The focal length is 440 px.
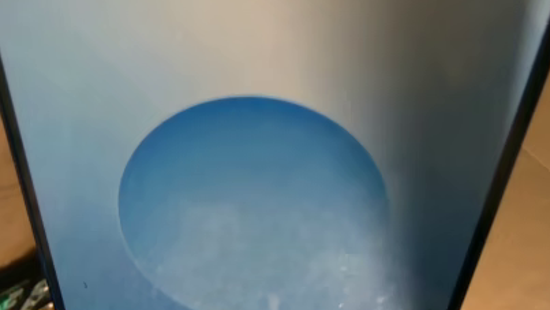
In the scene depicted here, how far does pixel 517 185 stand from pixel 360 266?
0.870 meters

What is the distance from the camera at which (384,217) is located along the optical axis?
0.071 metres

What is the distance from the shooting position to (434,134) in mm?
66

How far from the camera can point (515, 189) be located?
83.3cm

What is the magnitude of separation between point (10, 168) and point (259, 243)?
277 millimetres

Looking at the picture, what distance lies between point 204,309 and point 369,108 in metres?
0.046

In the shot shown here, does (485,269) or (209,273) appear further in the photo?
(485,269)

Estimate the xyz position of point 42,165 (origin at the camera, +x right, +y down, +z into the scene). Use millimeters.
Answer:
(-36, 2, 66)

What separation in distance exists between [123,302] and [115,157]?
2.9 cm

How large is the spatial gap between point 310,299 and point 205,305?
0.062 feet

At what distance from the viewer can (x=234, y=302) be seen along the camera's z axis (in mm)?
78

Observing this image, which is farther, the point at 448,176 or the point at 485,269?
the point at 485,269

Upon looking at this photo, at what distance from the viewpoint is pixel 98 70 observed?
0.061 metres

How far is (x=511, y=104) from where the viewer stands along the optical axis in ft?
0.208

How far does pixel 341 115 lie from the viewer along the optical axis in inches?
2.53

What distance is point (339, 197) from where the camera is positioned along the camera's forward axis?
70 millimetres

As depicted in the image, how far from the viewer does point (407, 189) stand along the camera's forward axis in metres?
0.069

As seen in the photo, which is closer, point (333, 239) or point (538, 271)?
point (333, 239)

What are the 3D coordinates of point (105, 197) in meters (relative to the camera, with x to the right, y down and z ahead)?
(-0.027, 0.007, 0.068)

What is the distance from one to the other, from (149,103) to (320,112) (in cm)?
2.4

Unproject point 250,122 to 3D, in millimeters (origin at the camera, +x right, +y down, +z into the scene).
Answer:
(-4, -5, 64)
